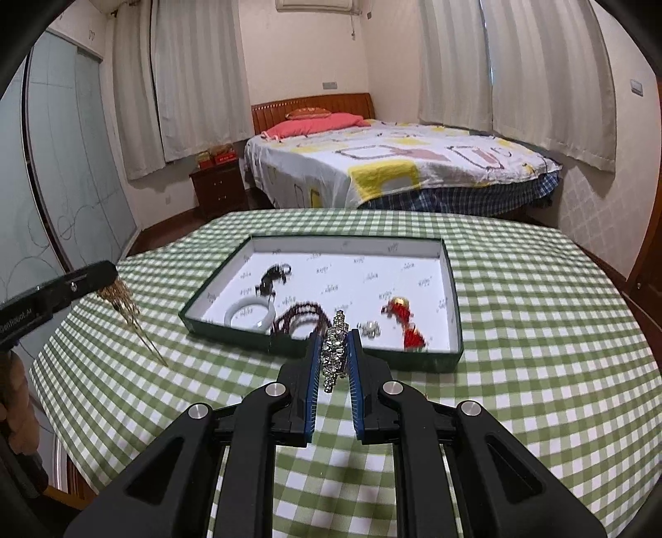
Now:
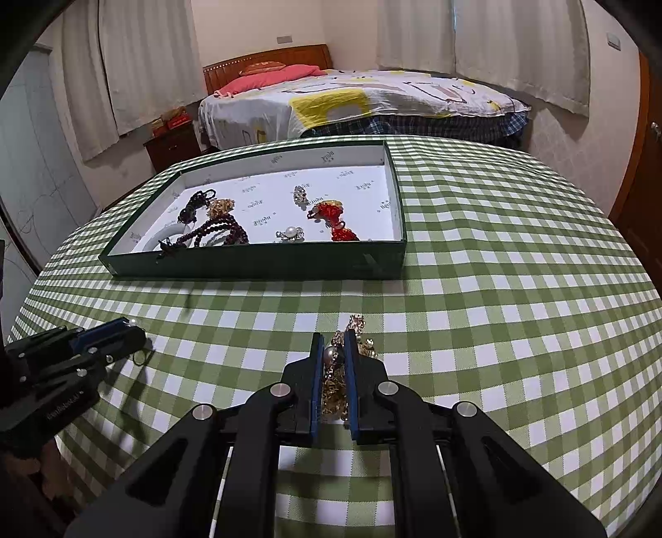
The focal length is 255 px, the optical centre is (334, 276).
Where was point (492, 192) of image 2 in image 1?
[525, 287]
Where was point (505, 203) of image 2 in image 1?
[534, 299]
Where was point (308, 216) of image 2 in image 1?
[382, 311]
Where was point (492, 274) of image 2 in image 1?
[517, 368]
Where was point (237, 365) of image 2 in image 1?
[333, 432]
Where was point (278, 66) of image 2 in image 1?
[324, 113]
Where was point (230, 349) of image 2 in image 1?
[327, 420]
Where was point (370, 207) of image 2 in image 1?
[431, 305]
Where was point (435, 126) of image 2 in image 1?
[475, 194]
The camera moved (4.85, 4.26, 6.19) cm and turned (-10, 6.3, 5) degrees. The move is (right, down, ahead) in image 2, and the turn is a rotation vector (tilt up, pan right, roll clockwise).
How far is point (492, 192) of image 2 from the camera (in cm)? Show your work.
Match in image 1: (525, 287)
Lens distortion: too large to triangulate
Depth ≈ 25.3 cm
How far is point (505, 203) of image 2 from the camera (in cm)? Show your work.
Match in image 1: (534, 299)
Lens distortion: too large to triangulate
Depth ≈ 23.6 cm
